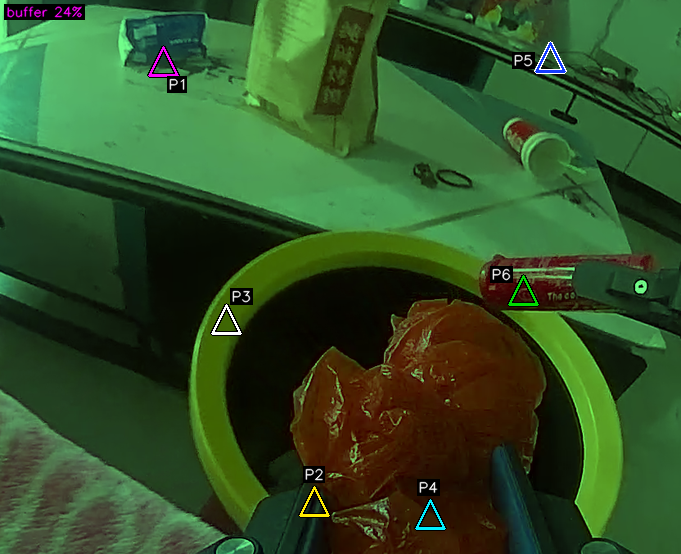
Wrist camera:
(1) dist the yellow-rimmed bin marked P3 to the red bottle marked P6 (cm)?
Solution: 16.9
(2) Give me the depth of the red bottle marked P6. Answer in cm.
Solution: 24.1
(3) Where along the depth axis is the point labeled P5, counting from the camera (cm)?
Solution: 168.3
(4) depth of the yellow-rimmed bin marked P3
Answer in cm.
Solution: 29.3
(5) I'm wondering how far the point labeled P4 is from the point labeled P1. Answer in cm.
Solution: 90.2
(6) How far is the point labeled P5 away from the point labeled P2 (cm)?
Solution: 198.7
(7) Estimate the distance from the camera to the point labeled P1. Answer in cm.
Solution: 80.3
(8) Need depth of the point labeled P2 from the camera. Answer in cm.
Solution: 9.2
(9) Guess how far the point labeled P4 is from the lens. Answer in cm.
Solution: 8.8
